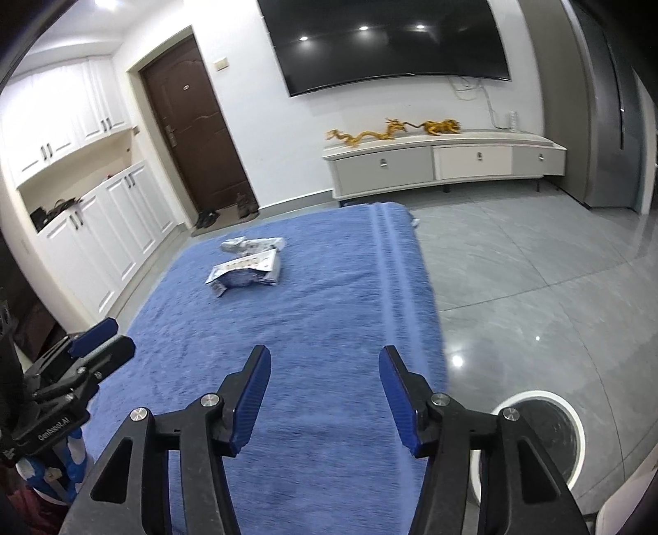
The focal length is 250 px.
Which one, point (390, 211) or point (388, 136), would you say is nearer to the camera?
point (390, 211)

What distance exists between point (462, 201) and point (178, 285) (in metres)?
1.595

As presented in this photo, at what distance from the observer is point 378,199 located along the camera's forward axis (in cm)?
161.2

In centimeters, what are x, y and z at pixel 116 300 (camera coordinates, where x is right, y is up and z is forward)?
(-164.6, -11.2, 148.5)

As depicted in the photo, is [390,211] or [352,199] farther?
[352,199]

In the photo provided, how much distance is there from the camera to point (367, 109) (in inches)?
51.87

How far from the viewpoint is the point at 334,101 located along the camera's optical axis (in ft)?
4.236

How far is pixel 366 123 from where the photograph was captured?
54.42 inches

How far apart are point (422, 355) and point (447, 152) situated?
1459 mm

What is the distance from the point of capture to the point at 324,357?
28.0cm

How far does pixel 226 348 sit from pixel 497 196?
5.886 ft

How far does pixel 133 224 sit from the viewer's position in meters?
1.717

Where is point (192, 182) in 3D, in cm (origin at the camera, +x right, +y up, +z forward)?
(-140.8, 110.6, 224.9)

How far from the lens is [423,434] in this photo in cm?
6.5

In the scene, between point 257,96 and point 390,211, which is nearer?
point 390,211

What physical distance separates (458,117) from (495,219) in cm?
79.5

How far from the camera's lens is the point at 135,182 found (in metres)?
1.714

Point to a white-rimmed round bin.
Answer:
(542,436)
